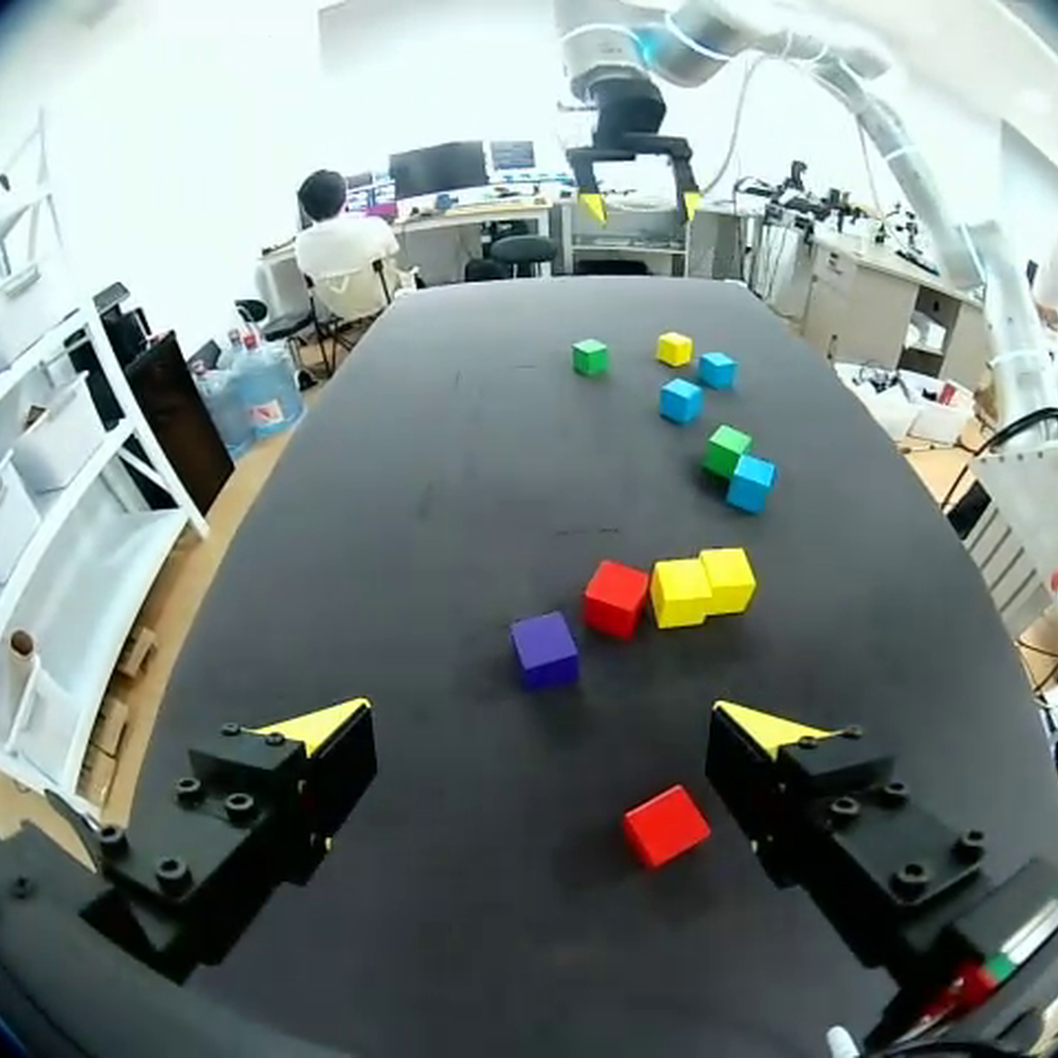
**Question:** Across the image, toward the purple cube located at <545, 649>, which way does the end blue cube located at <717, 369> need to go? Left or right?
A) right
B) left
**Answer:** B)

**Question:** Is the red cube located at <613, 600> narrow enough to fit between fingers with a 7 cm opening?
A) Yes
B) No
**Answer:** A)

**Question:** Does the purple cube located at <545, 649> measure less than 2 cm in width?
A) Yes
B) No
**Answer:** B)

